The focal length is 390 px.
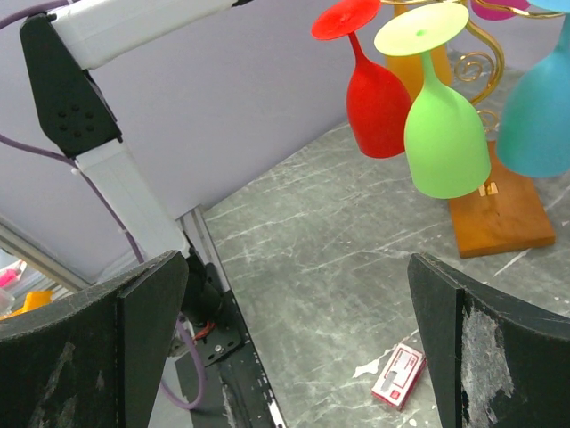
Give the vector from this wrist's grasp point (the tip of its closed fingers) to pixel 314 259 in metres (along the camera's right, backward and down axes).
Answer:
(0.046, -0.496, 0.057)

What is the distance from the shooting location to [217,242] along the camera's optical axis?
78.1 centimetres

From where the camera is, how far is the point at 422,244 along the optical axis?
0.571 m

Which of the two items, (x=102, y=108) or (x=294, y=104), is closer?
(x=102, y=108)

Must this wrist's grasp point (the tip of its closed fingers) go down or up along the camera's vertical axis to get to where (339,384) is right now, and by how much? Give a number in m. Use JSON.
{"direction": "down", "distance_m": 0.200}

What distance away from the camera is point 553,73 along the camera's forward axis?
0.317 meters

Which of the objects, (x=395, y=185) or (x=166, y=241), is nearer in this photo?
(x=166, y=241)

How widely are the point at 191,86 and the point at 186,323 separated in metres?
0.430

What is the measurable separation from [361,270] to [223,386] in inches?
10.28

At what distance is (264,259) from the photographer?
2.276 feet

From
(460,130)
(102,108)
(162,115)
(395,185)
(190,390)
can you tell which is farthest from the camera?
(162,115)

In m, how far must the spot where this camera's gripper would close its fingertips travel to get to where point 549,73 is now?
0.317

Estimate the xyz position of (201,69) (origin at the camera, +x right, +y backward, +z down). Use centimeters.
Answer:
(-15.4, -73.0, -26.8)

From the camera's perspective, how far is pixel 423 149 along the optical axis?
1.192ft

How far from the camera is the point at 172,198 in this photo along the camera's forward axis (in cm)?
85.1

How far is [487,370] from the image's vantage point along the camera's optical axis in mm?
81

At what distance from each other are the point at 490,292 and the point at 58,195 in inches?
32.32

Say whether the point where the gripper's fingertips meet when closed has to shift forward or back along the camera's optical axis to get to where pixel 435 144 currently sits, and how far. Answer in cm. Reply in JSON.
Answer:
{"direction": "forward", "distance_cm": 20.4}

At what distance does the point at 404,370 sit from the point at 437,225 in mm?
234

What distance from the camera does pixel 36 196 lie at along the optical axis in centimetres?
74.3

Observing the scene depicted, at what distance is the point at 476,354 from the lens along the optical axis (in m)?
0.085

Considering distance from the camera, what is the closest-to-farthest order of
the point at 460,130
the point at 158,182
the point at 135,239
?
the point at 460,130 < the point at 135,239 < the point at 158,182

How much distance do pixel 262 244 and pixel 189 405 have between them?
28.7 centimetres

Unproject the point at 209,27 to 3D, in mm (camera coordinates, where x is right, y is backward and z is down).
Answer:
(-133, -694, -332)

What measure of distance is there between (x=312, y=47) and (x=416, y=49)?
53.7 cm

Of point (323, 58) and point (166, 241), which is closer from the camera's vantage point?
point (166, 241)

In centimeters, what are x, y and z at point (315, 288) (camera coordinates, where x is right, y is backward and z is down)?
(4.9, -60.6, 11.7)
